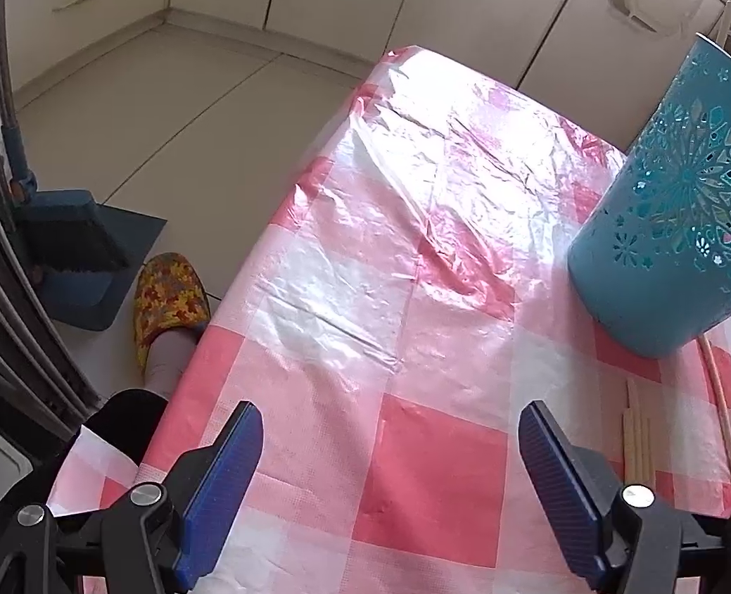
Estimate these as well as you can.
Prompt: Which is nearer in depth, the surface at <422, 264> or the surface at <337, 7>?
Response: The surface at <422, 264> is in front.

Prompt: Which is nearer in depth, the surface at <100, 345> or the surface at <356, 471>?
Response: The surface at <356, 471> is in front.

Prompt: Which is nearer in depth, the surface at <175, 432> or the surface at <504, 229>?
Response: The surface at <175, 432> is in front.

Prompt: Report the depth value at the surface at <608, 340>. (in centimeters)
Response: Looks like 21.4 cm.

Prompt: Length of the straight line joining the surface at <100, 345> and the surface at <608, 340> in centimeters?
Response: They're about 60.9 cm apart.

